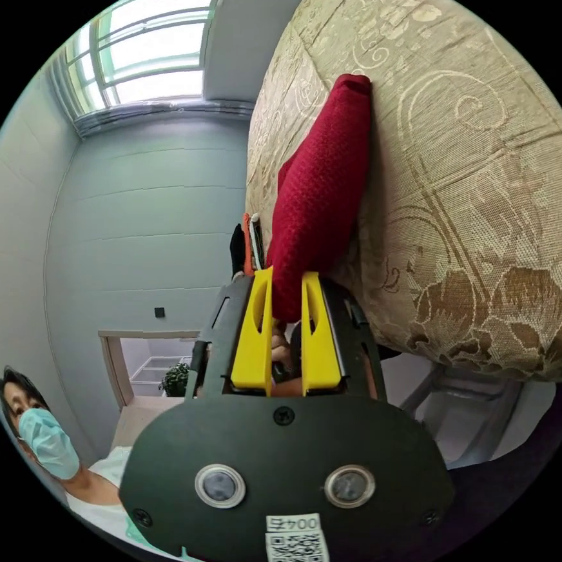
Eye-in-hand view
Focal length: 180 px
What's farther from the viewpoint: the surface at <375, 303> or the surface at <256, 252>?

surface at <256, 252>

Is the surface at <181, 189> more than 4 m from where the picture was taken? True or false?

False

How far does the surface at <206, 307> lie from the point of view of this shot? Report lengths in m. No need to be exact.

1.7

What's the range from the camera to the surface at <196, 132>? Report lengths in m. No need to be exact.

1.6

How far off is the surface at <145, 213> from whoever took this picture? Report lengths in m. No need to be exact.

1.5

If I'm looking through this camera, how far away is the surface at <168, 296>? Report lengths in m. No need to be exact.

1.6

